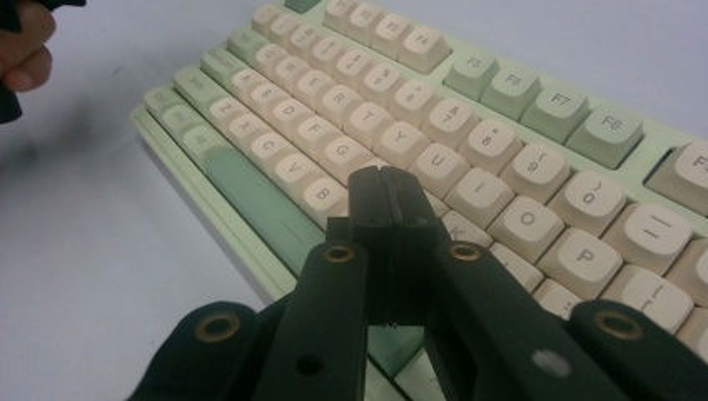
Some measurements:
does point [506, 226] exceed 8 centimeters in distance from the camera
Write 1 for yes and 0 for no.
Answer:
1
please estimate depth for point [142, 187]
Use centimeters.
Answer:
19.8 centimeters
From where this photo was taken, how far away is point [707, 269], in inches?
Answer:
3.9 inches
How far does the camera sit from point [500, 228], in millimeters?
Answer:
119 millimeters
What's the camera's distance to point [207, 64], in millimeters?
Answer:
198 millimeters
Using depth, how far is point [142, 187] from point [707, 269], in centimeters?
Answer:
23.5 centimeters
